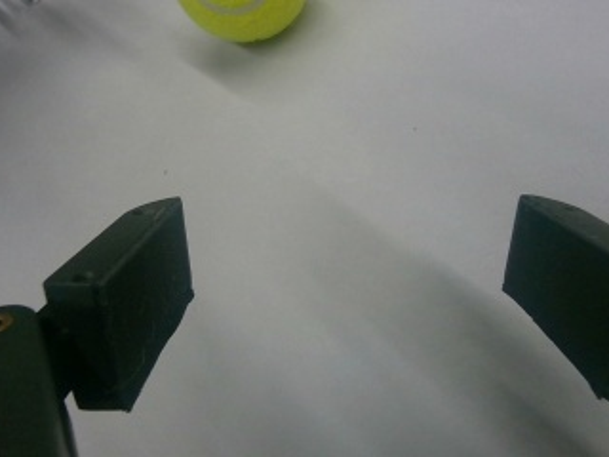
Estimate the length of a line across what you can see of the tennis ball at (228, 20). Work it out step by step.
Physical size ≈ 4.5 cm
Opposite edges: (193, 20), (294, 20)
Size in the image = 294 - 193 = 101 px
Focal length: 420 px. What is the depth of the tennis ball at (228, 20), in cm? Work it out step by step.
Distance from the camera = focal length * physical size / size in the image = 420 * 4.5 / 101 = 18.7 cm
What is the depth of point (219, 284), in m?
0.156
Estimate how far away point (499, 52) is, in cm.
16.7
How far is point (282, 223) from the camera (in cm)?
16.0
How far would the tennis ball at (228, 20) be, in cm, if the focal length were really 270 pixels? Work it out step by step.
Distance from the camera = focal length * physical size / size in the image = 270 * 4.5 / 101 = 12.0 cm
